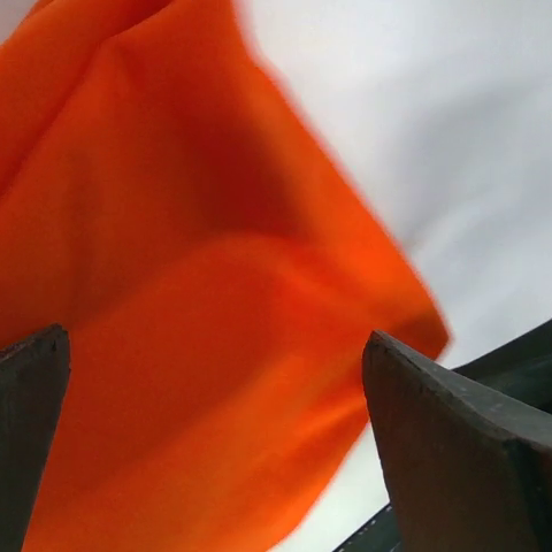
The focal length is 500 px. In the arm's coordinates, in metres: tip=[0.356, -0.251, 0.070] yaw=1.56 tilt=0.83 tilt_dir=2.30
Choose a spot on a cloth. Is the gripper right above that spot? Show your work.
Cloth: at (113, 198)
Where the gripper would land: (153, 298)
Error right in the image ≈ -0.011 m
Error up in the image ≈ 0.037 m
Image right, in the arm's axes = (cos(yaw), sin(yaw)) = (cos(1.56), sin(1.56)) = (0.011, 1.000)
Image up, in the arm's axes = (-sin(yaw), cos(yaw)) = (-1.000, 0.011)
Move = error right × image right + error up × image up = -0.011 × (0.011, 1.000) + 0.037 × (-1.000, 0.011) = (-0.037, -0.011) m
Goal = tip + move = (0.356, -0.251) + (-0.037, -0.011) = (0.319, -0.262) m
Distance to move = √((-0.037)² + (-0.011)²) = 0.039 m
Lined up (within 0.02 m)? 0.039 ≥ 0.02, so no
